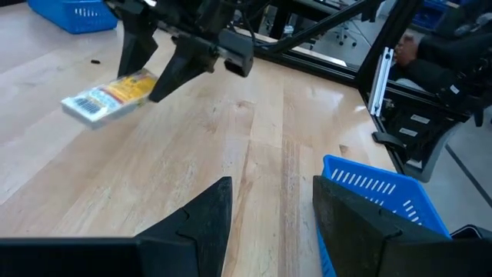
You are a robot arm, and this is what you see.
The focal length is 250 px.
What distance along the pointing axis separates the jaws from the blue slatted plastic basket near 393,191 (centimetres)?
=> About 14.3 centimetres.
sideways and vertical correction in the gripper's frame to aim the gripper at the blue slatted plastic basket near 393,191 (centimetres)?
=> 15.1 centimetres right, 9.0 centimetres down.
